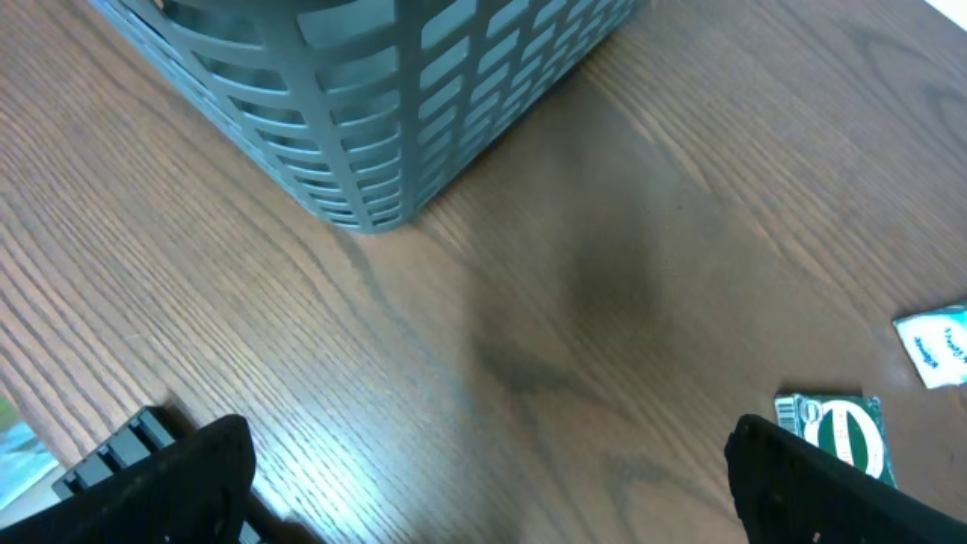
If I wanted my jaws lined up with the barcode, how far would I slide sideways in inches? Answer in a sentence. With respect to the gripper tips, the lateral displacement of the barcode is 8.1 inches to the right.
The mint packet at (931, 331), relative to the gripper: left side or right side? Answer in a sentence. Relative to the end effector, the mint packet at (931, 331) falls on the right.
How far off is the barcode from whoever took this picture in inches? Answer in a sentence. The distance from the camera to the barcode is 13.3 inches.
would 20 inches of forward travel leave the gripper short of the mint packet at (931, 331)
(yes/no) No
